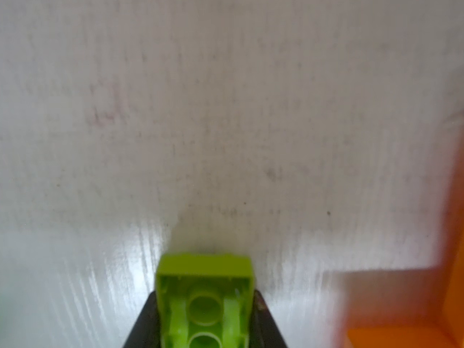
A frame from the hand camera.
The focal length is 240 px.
sideways offset of the lime green plastic brick near (203, 333) from fingertips:
left by 0.001 m
the lime green plastic brick near (203, 333) distance from lens:
0.083 m
